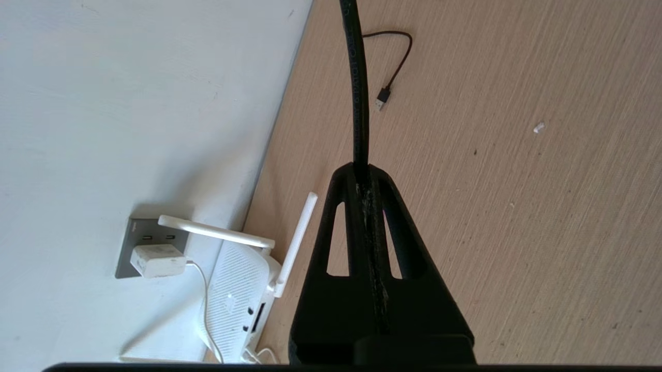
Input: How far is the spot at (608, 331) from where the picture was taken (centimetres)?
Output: 28.4 centimetres
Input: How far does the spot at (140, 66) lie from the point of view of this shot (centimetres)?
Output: 38.7 centimetres
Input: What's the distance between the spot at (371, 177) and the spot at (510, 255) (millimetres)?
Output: 282 millimetres
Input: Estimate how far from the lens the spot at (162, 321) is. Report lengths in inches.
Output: 20.4 inches
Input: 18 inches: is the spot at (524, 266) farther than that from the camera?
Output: No
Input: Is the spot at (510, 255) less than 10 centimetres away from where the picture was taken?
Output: No
